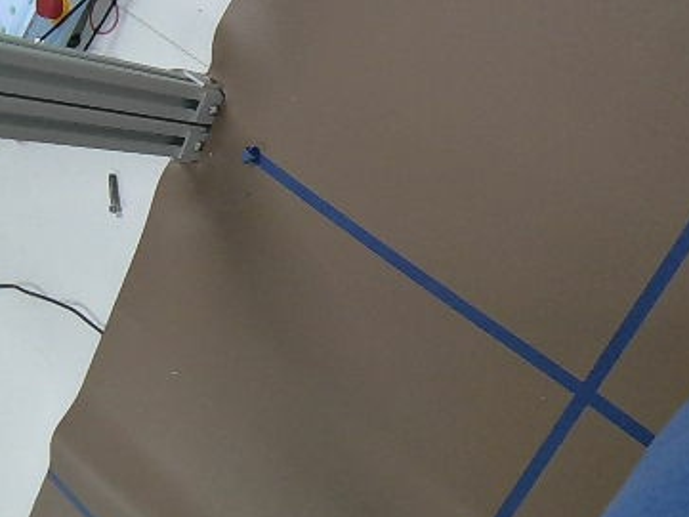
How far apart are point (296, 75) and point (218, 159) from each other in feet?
0.333

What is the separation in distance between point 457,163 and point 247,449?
0.981 feet

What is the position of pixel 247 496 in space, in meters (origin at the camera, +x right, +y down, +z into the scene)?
(-0.082, 0.200, 0.731)

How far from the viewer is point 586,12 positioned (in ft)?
1.842

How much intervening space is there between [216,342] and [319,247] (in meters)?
0.135

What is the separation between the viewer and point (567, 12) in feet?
1.866

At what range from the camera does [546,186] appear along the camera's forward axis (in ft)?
1.897

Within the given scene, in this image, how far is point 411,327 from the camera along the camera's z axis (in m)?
0.638

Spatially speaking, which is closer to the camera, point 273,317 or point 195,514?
point 273,317

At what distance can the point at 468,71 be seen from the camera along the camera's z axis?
60.9 cm

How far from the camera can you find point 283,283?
27.74 inches

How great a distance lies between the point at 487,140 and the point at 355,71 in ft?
0.397

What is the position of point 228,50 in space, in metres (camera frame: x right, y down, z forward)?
(-0.094, -0.168, 0.730)

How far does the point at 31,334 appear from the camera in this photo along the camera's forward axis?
1.054 meters

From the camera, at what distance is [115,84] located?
0.641 metres

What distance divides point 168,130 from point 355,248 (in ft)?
0.583

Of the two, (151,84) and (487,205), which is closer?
(487,205)

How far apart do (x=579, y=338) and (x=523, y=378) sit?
4.8 cm

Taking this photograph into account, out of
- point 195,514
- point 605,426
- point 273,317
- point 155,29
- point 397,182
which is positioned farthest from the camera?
point 155,29

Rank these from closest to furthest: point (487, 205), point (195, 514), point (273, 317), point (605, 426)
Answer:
1. point (605, 426)
2. point (487, 205)
3. point (273, 317)
4. point (195, 514)

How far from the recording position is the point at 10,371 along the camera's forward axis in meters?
1.081

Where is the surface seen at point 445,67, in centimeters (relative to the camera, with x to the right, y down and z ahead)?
(7.0, -13.2, 61.9)
